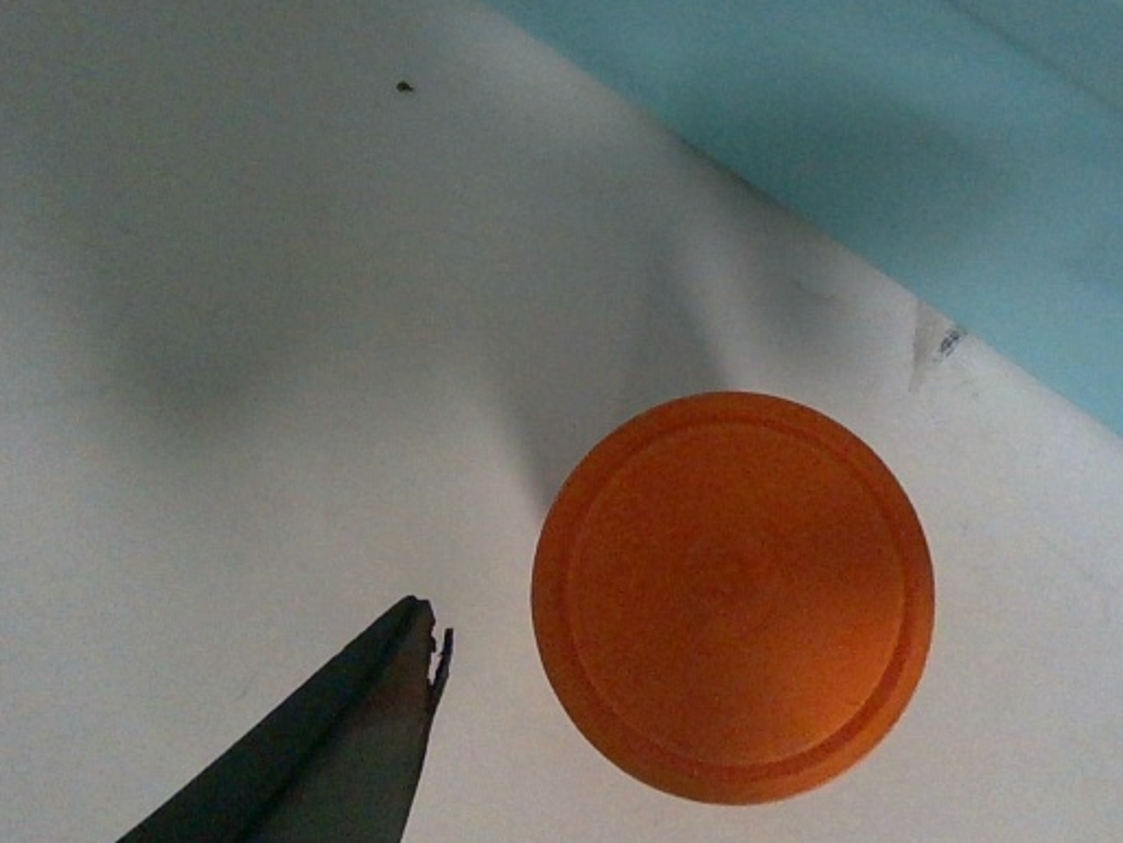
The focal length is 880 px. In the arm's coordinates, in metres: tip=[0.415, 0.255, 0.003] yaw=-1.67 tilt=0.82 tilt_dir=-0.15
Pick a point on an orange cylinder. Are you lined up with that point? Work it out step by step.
Orange cylinder: pixel (732, 598)
Going straight down, the gripper lands at: (749, 604)
Offset right in the picture: about -0.002 m
Offset up in the picture: about 0.000 m
Picture right, in the arm's axes = (cos(yaw), sin(yaw)) = (cos(-1.67), sin(-1.67)) = (-0.099, -0.995)
Picture up, in the arm's axes = (-sin(yaw), cos(yaw)) = (0.995, -0.099)
Move = offset right * picture right + offset up * picture up = -0.002 * (-0.099, -0.995) + 0.000 * (0.995, -0.099) = (0.000, 0.002) m
Goal = tip + move = (0.415, 0.255) + (0.000, 0.002) = (0.415, 0.257) m
Length of the move = sqrt(0.000^2 + 0.002^2) = 0.002 m
Lined up (within 0.02 m)? 0.002 < 0.02, so yes
